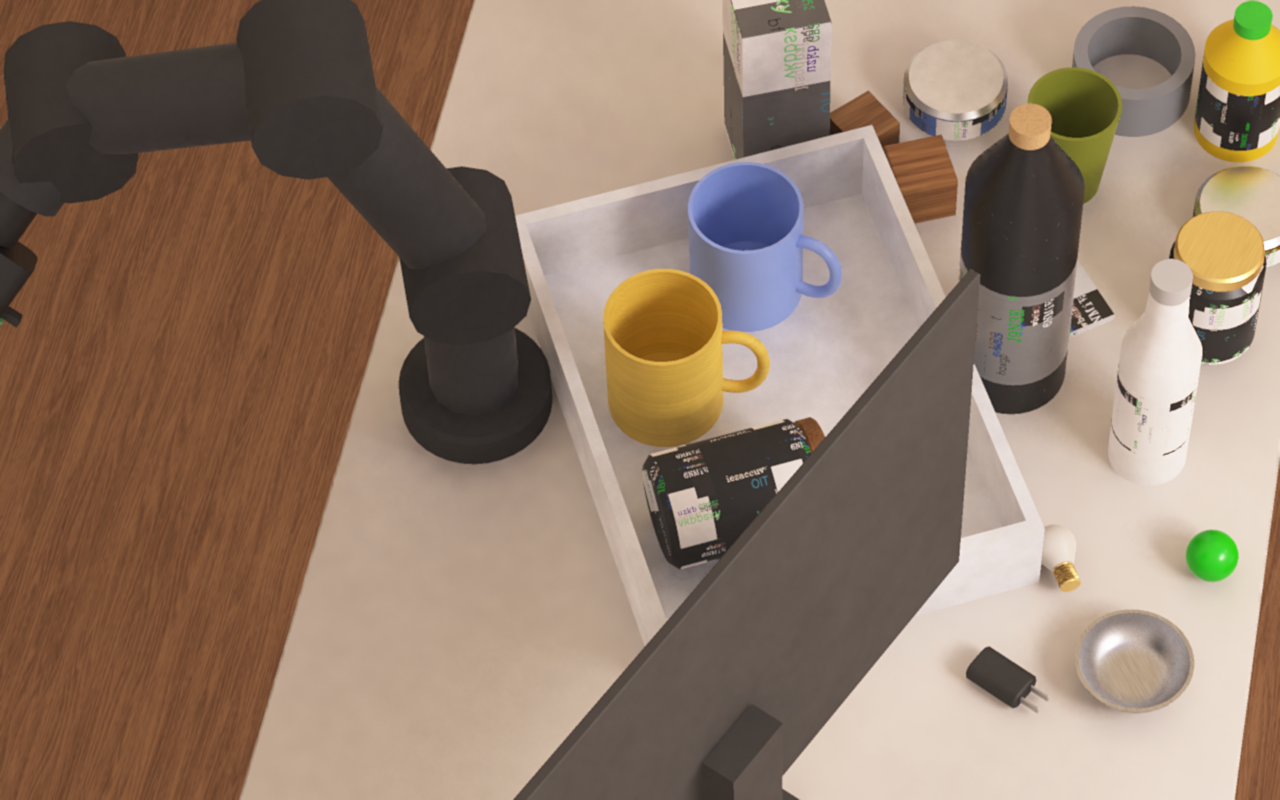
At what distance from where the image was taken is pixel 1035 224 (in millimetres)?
2859

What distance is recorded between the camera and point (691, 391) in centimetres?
298.9

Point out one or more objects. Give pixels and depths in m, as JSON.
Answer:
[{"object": "jar", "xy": [1222, 281], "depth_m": 2.984}]

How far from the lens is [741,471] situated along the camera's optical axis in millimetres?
2921

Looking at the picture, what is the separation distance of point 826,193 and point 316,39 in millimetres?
608

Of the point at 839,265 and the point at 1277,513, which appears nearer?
the point at 839,265

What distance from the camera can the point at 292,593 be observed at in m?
4.037

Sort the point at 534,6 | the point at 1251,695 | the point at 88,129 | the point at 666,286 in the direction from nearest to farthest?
the point at 88,129 < the point at 666,286 < the point at 534,6 < the point at 1251,695

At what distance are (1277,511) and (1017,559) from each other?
119.2 cm

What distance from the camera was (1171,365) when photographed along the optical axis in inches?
113.79

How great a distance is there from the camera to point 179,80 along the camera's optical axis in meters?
2.757

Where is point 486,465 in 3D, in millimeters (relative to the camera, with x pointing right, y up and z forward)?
(-119, -51, 3041)

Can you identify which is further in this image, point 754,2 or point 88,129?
point 754,2

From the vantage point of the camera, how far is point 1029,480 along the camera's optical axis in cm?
301.9

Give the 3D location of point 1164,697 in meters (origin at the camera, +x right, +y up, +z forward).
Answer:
(0.387, -0.219, 2.896)

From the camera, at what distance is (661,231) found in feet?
10.296

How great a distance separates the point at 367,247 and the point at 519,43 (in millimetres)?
1034

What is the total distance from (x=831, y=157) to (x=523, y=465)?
354 millimetres
